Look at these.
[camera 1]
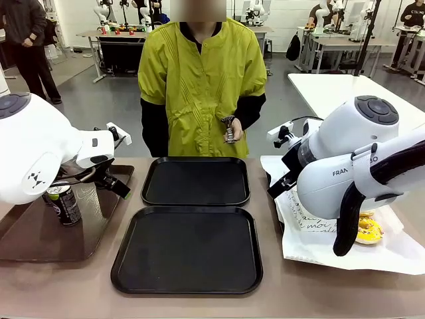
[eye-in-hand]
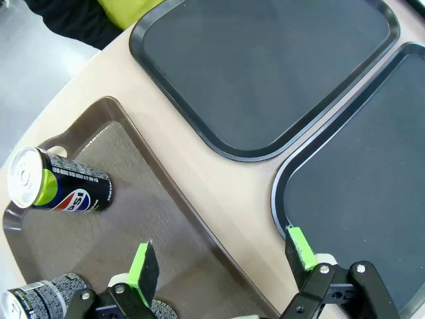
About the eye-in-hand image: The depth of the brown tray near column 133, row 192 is 25.6 cm.
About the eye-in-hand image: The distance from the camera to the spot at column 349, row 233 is 22.4 cm.
